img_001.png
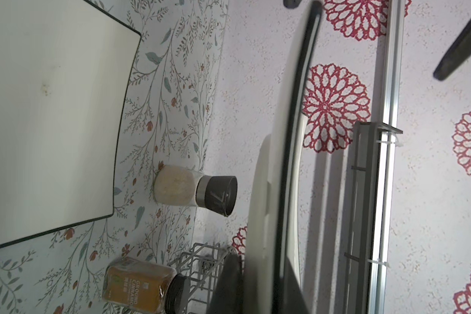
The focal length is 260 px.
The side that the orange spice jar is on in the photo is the left.
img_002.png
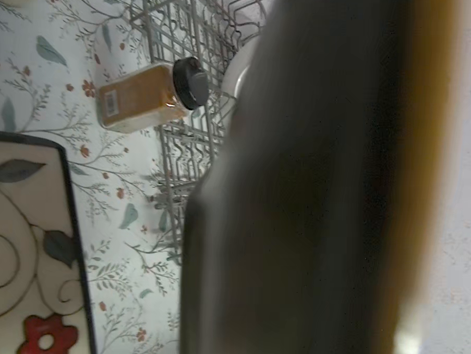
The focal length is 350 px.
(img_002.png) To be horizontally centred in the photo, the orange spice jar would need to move right.
